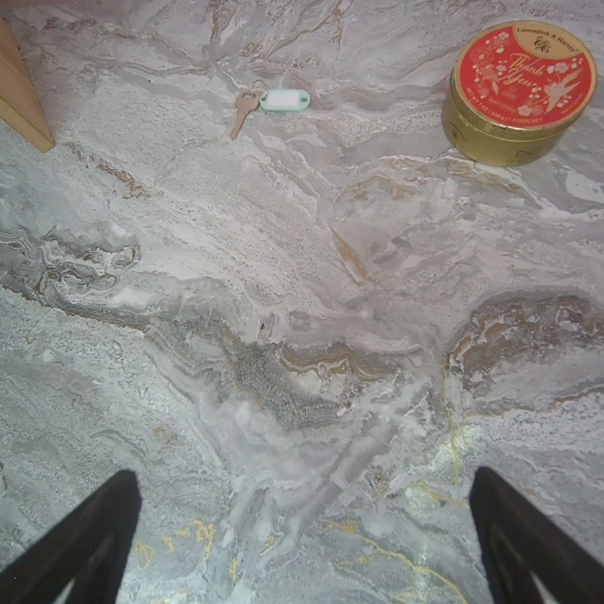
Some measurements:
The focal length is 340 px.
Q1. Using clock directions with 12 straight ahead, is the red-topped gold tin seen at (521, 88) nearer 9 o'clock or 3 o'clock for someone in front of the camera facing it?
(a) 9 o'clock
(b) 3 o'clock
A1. a

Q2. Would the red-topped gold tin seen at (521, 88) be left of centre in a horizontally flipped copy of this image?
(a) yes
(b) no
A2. a

